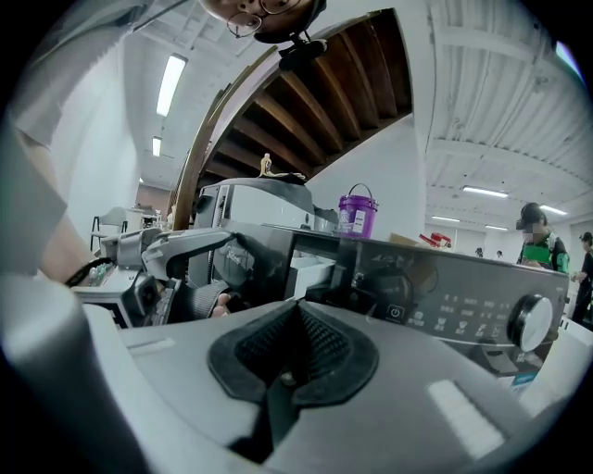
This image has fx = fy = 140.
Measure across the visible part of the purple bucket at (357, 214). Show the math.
Real size ≈ 14.8 cm
Edge pixels: (339, 210), (376, 210)
Size in the image = 376 - 339 = 37 px
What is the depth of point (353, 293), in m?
0.157
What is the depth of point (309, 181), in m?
1.867
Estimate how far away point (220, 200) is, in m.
0.617
